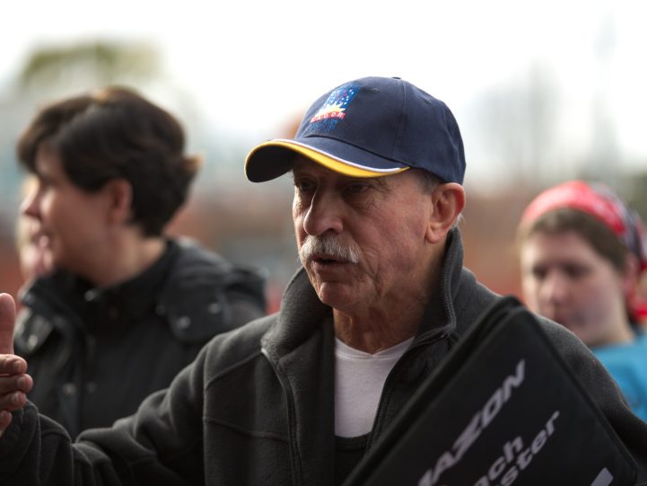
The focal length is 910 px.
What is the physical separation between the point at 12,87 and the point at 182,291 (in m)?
32.1

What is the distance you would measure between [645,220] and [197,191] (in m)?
18.5

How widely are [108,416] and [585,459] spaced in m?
1.77

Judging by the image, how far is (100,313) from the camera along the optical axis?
3390mm

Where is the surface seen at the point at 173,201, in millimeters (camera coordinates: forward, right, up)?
(3647, -599, 165)

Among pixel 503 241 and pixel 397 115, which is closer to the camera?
pixel 397 115

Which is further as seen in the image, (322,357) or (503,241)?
(503,241)

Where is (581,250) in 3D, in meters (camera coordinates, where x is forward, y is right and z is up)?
(3.67, 1.04, -0.03)

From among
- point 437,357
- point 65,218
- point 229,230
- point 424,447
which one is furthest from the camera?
point 229,230

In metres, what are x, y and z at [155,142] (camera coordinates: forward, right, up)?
(3.56, -0.65, 0.39)

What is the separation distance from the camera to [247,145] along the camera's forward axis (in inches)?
1247

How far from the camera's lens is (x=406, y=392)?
222 cm

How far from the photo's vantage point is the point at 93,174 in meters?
3.43

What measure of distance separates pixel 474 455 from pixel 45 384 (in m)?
1.96

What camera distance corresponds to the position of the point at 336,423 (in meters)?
2.33

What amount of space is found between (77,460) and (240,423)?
440 mm

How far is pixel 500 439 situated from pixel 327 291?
0.59 meters

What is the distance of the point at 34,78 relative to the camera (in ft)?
110

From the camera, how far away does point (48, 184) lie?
11.4 ft

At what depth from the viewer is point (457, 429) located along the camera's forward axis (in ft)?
6.05

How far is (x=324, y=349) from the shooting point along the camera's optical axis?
2.44 metres

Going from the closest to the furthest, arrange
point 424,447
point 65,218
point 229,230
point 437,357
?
point 424,447 < point 437,357 < point 65,218 < point 229,230

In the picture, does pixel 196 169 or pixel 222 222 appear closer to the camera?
pixel 196 169
